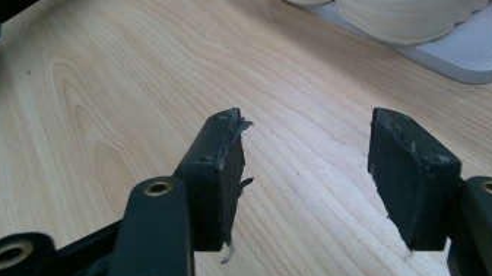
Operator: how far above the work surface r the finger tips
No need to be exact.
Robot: Roughly 8 cm
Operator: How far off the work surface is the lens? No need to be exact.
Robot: Roughly 18 cm
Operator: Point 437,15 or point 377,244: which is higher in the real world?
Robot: Point 437,15
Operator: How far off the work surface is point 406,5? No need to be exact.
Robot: Roughly 5 cm
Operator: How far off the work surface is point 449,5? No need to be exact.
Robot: Roughly 4 cm
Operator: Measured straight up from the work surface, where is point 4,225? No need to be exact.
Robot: Roughly 0 cm
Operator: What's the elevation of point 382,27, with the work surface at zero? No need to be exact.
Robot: Roughly 3 cm
